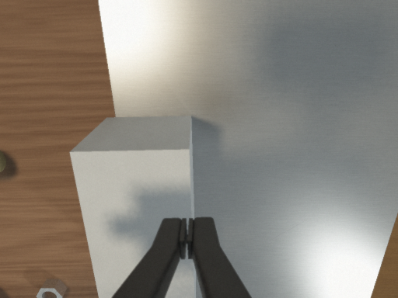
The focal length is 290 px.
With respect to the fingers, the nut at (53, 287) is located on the left.
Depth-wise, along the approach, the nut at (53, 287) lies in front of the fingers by 73mm.
